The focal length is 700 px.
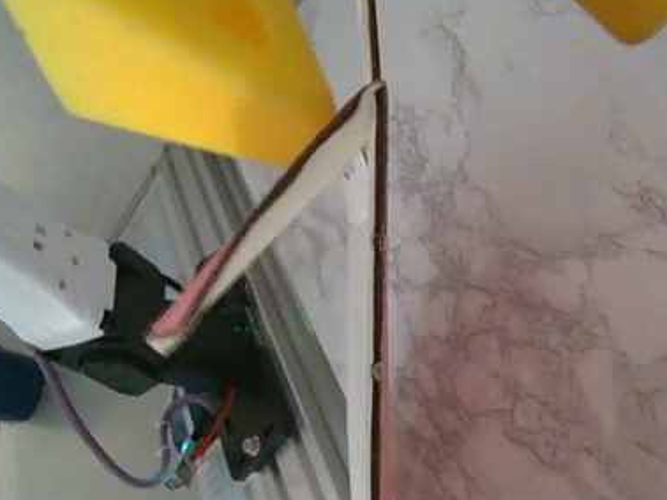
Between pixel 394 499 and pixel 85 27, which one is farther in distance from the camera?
pixel 394 499

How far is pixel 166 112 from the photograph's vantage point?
3.16 inches

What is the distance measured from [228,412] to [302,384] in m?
0.08

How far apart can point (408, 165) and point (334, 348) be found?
0.435 feet

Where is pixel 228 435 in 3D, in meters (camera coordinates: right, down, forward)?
(-0.078, 0.139, 0.516)

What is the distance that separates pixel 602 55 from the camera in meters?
0.37

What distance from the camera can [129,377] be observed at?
468 mm

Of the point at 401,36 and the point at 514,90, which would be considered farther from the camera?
the point at 401,36

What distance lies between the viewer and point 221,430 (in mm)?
522

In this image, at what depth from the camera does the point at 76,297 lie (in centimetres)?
41.8

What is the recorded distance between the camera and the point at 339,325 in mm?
470

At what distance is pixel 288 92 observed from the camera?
0.07 m

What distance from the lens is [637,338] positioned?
310mm

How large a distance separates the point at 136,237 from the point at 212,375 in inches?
11.80

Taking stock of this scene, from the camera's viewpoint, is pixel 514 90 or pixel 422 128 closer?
pixel 514 90

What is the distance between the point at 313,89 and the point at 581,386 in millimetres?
289

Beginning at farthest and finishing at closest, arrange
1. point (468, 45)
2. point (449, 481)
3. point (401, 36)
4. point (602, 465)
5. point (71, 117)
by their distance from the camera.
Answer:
1. point (71, 117)
2. point (401, 36)
3. point (468, 45)
4. point (449, 481)
5. point (602, 465)

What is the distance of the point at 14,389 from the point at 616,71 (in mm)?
738

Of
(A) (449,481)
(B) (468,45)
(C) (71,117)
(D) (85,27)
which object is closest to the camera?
(D) (85,27)

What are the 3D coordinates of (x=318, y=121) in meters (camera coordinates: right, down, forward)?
(-0.001, -0.013, 0.074)

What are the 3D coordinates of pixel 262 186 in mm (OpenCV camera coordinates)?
(-60, -53, 602)

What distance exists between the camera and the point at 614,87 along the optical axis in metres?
0.36

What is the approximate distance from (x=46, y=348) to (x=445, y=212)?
10.35 inches
